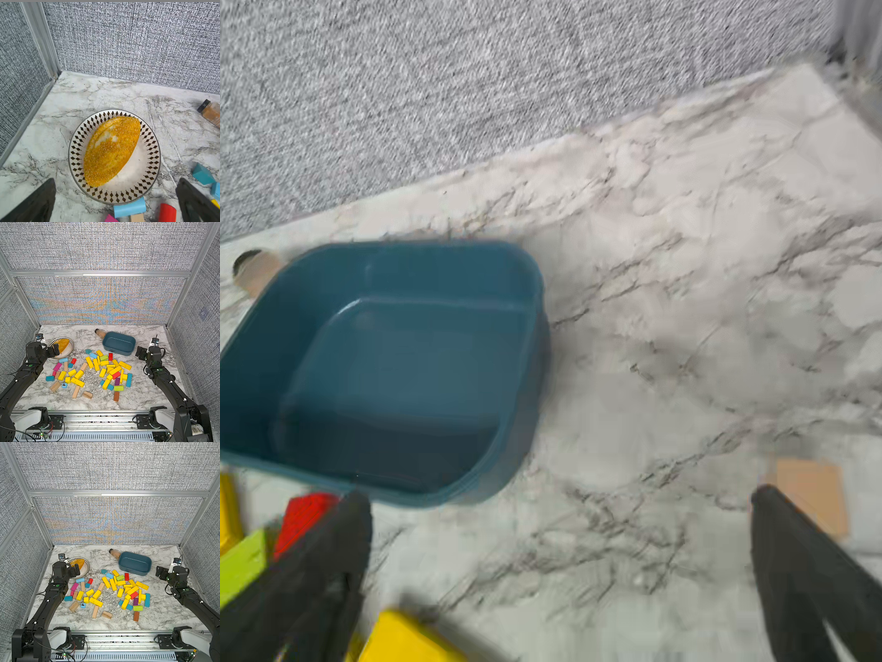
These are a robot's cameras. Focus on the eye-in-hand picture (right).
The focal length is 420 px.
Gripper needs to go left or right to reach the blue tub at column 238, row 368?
Left
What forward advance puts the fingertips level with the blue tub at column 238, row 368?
19.3 cm
